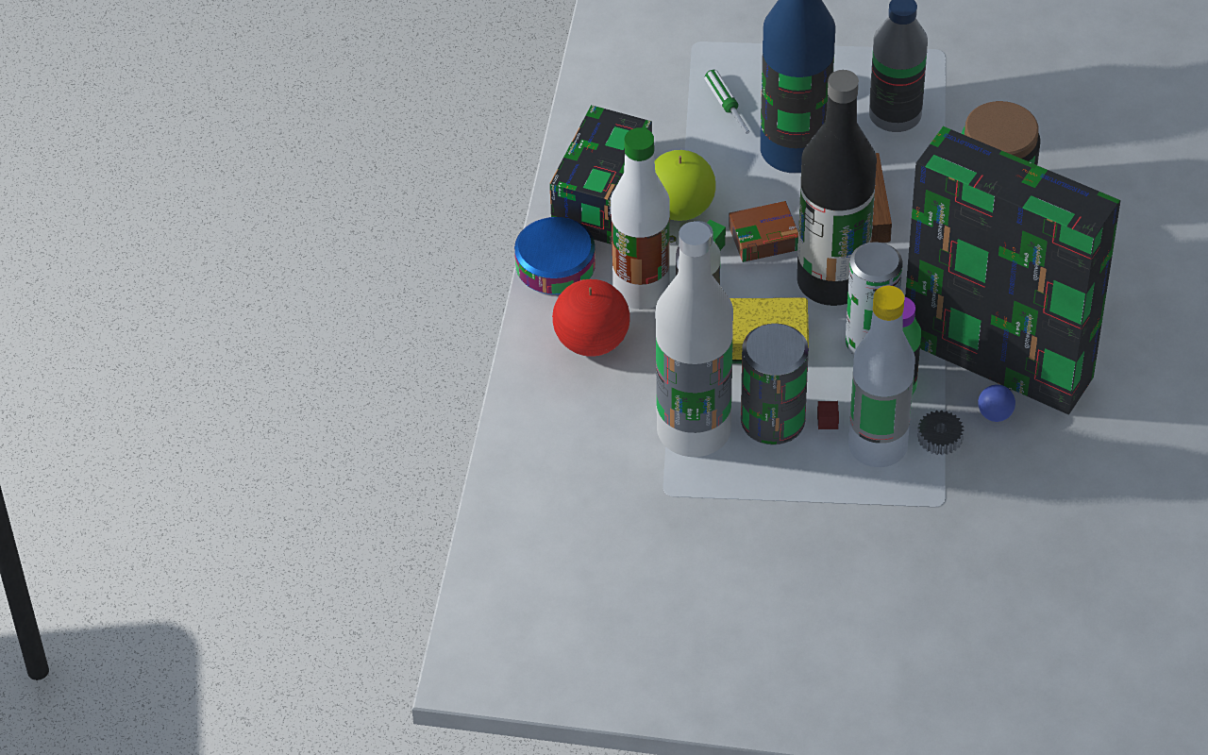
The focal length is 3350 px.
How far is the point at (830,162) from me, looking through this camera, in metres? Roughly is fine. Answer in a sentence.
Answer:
The point at (830,162) sits about 3.4 metres away.
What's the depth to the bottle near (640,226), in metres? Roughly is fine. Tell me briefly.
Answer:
Somewhere near 3.4 metres.
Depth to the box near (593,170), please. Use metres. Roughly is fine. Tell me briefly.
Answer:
3.5 metres or so.
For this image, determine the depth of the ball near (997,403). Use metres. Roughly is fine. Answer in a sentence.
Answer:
That's 3.4 metres.
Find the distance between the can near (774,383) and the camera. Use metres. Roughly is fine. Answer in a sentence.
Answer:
I'd say 3.3 metres.
